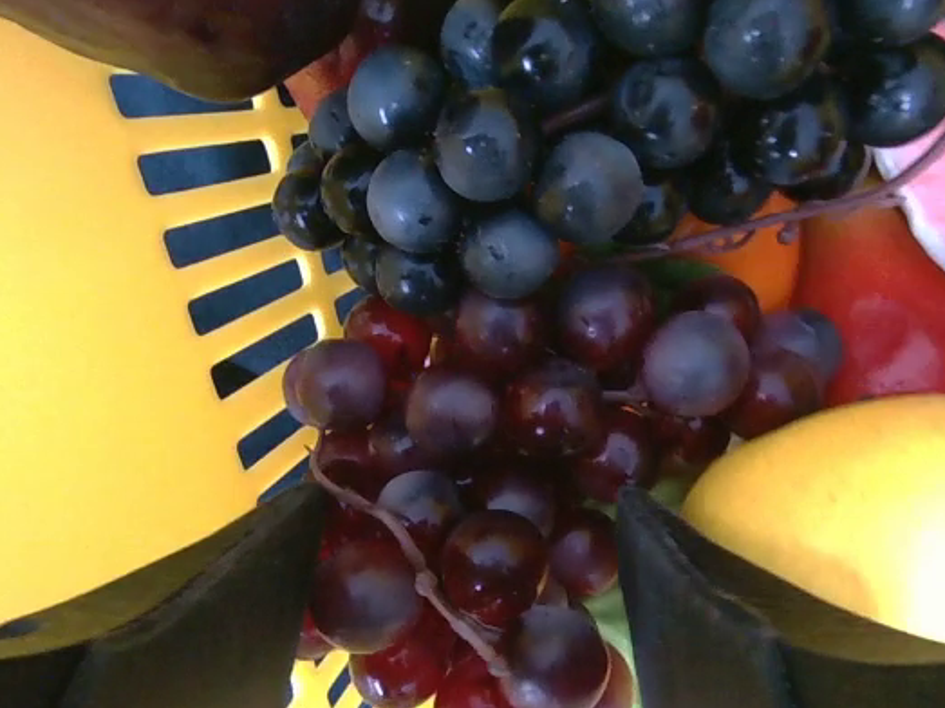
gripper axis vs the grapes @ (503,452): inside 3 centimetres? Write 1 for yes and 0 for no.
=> 1
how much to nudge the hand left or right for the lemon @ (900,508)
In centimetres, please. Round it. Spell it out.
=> seven centimetres to the right
